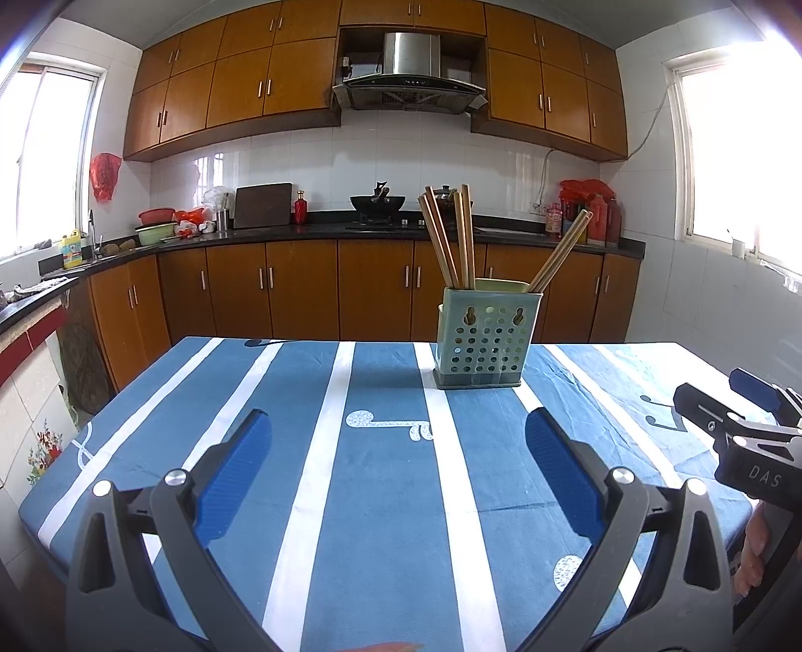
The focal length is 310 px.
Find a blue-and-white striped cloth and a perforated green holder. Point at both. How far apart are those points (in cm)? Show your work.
Blue-and-white striped cloth: at (399, 510), depth ≈ 23.4 cm
Perforated green holder: at (485, 327), depth ≈ 39.6 cm
Difference across the image ≈ 19.5 cm
Depth difference = 39.6 − 23.4 = 16.2 cm
Distance = √(difference across the image² + depth difference²) = √(19.5² + 16.2²) = 25.4 cm
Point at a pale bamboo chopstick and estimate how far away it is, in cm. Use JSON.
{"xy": [421, 200], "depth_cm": 30.9}
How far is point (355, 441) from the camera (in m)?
0.319
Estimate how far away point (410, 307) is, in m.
1.626
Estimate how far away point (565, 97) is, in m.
1.375
